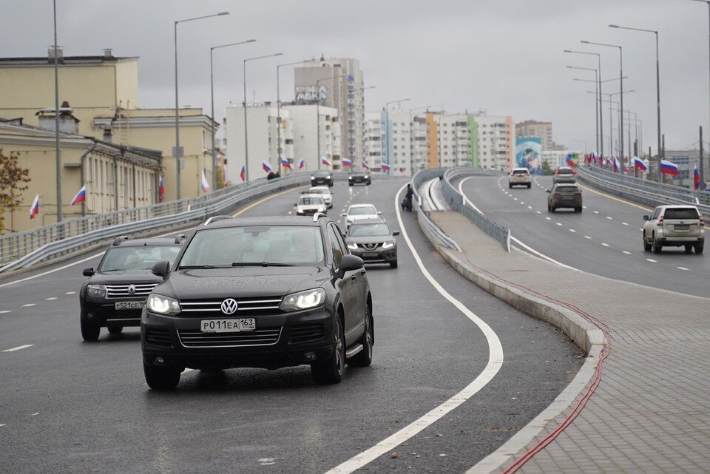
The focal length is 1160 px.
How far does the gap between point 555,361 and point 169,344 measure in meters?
4.41

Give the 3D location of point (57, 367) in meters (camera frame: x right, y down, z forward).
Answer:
(-3.54, 1.55, 13.76)

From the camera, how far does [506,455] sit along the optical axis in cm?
677

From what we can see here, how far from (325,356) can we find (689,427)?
152 inches

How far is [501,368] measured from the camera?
12.1 metres

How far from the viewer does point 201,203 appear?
6950cm

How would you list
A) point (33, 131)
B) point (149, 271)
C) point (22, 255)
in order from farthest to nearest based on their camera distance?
point (33, 131)
point (22, 255)
point (149, 271)

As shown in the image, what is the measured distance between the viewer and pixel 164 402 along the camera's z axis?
10125 mm

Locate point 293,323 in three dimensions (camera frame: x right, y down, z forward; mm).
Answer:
(-555, 777, 10398)

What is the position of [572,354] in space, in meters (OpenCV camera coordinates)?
(2.49, 1.35, 13.30)

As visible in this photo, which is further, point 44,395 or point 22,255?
point 22,255

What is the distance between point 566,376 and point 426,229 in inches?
1726

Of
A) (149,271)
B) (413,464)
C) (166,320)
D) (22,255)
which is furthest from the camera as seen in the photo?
(22,255)

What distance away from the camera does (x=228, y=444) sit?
788 centimetres

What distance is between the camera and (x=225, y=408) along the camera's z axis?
966cm

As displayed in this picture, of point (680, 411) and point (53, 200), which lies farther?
point (53, 200)

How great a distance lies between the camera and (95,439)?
822cm

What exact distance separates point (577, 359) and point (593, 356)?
1105 millimetres

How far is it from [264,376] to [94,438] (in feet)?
12.5

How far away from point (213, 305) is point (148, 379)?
1.10 m

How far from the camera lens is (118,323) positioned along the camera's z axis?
1803 centimetres

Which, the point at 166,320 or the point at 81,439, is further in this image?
the point at 166,320

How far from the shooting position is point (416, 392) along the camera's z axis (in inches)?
408
